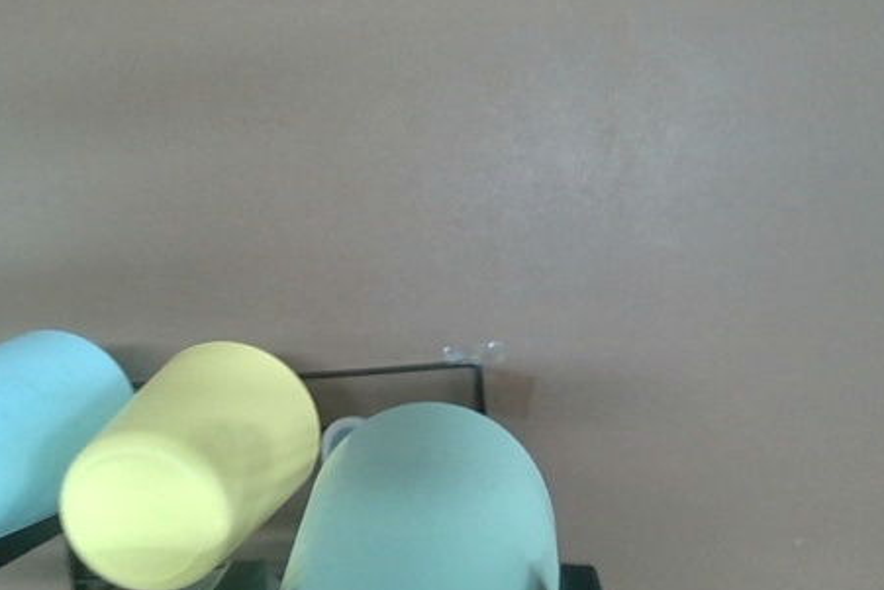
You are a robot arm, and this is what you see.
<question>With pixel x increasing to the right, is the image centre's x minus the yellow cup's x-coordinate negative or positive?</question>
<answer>positive</answer>
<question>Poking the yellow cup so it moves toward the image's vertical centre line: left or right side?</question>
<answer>left</answer>
